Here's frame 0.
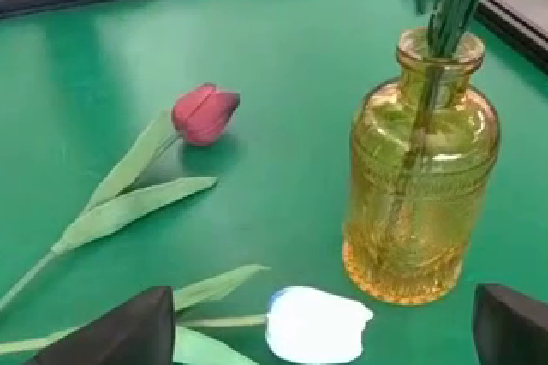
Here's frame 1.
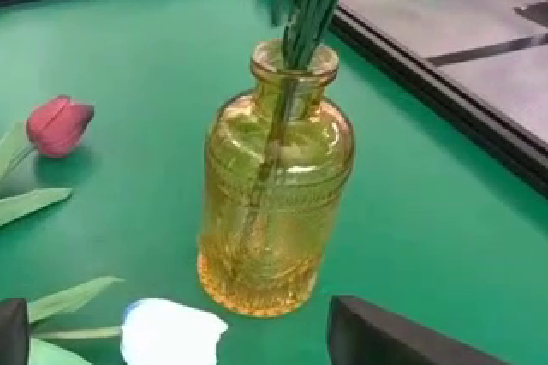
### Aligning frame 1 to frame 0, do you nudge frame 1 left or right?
right

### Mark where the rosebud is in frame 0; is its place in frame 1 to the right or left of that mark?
left

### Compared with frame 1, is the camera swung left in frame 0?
yes

